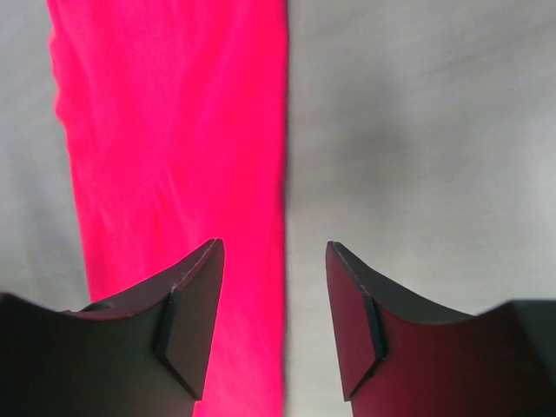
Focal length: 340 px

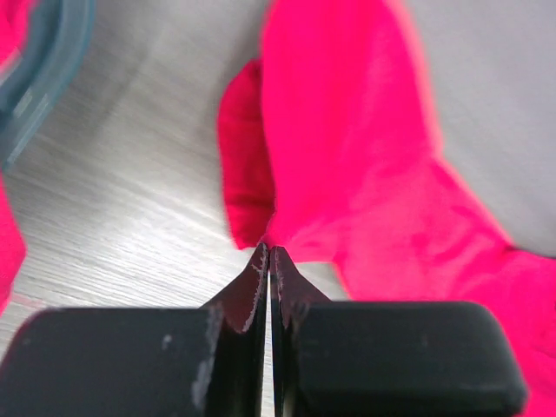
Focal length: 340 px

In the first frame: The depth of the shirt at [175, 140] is 23 cm.
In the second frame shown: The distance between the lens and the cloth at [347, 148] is 29 cm.
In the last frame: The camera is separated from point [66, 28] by 16 cm.
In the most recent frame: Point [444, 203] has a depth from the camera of 37 cm.
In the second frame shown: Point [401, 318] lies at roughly 3 cm from the camera.
